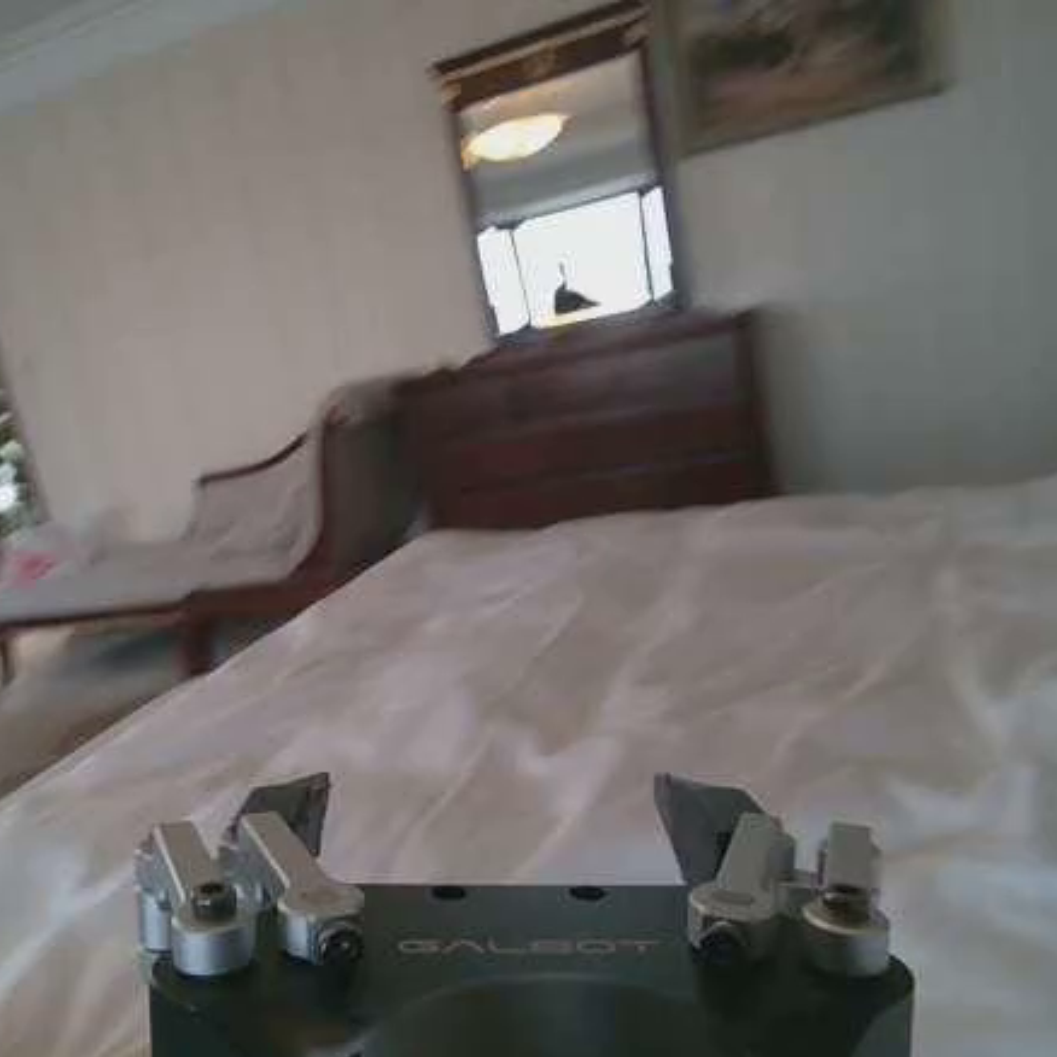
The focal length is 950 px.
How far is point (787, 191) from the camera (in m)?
3.052
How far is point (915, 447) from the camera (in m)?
3.143
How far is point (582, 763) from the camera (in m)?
0.705
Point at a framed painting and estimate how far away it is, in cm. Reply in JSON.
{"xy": [763, 66], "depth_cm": 296.5}
